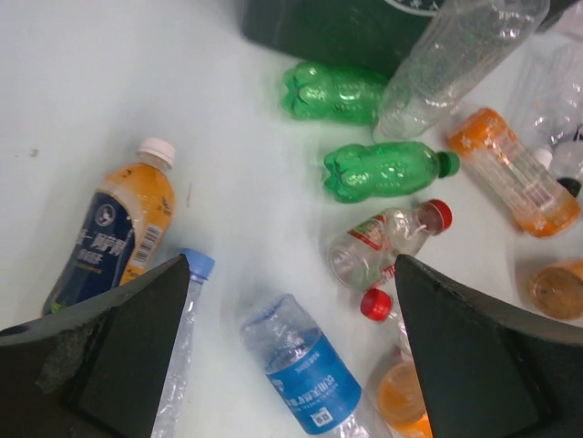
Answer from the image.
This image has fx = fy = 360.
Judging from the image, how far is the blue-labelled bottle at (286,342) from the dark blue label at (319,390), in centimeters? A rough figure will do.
roughly 5 centimeters

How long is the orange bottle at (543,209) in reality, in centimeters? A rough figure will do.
Probably 17 centimeters.

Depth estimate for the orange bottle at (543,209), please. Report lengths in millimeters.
That's 417 millimeters.

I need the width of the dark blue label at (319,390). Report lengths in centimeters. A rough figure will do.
Looks like 6 centimeters.

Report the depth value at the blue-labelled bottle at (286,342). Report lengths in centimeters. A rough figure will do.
30 centimeters or so.

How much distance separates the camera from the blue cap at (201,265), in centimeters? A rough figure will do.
That's 31 centimeters.

